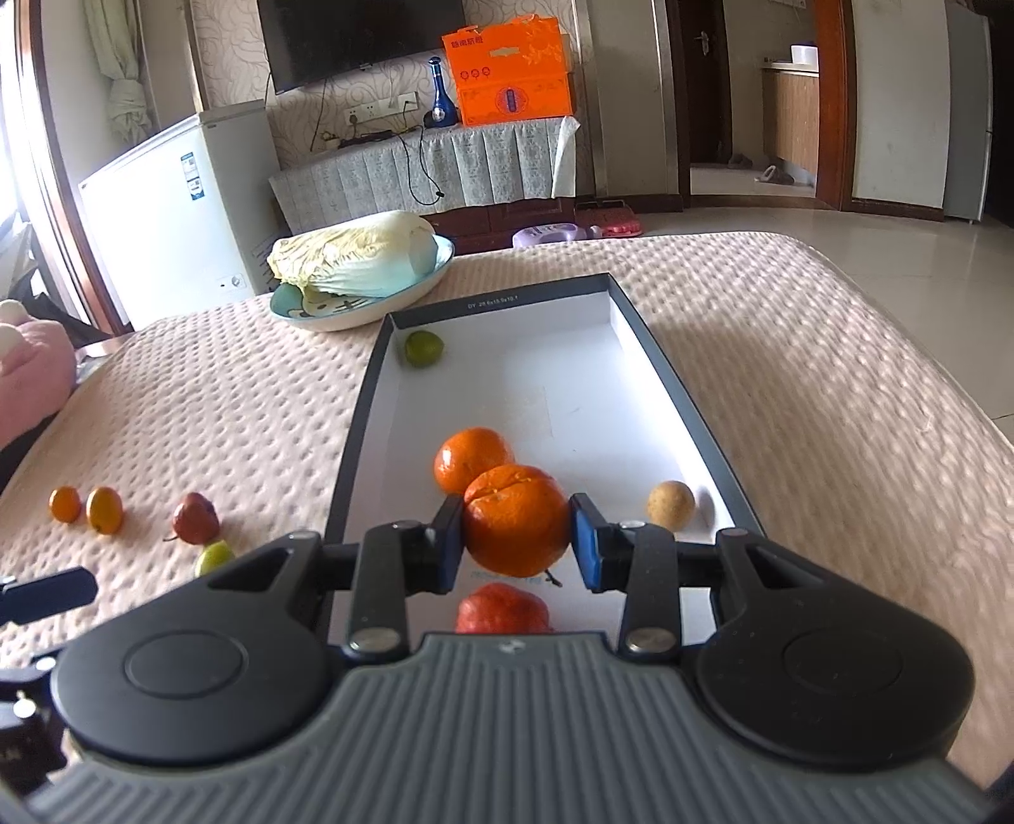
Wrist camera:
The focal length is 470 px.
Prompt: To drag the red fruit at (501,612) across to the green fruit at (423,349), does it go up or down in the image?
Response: Up.

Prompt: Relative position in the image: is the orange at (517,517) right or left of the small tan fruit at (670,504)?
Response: Left.

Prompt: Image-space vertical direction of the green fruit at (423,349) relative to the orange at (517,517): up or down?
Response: Up.

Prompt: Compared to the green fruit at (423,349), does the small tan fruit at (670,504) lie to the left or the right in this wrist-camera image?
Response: Right.

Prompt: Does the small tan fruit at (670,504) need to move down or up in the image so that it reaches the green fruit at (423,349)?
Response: Up.

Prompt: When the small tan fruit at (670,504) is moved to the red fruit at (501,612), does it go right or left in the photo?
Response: Left.

